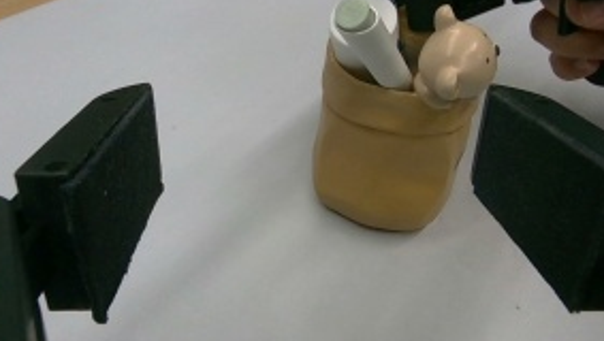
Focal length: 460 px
Question: Is the spot at (x=541, y=216) less than 50 millimetres out from the lens? Yes or no?
Answer: no

Question: In the actual world, the spot at (x=97, y=26) is how far from the spot at (x=459, y=173)? Answer in a sentence.
Answer: As the crow flies, the spot at (x=97, y=26) to the spot at (x=459, y=173) is 293 millimetres.

Question: Say which is more distant from the camera: the spot at (x=344, y=254) or the spot at (x=97, y=26). Answer in a sentence.
Answer: Comparing how far the spot at (x=344, y=254) and the spot at (x=97, y=26) are from the camera, the farther is the spot at (x=97, y=26).

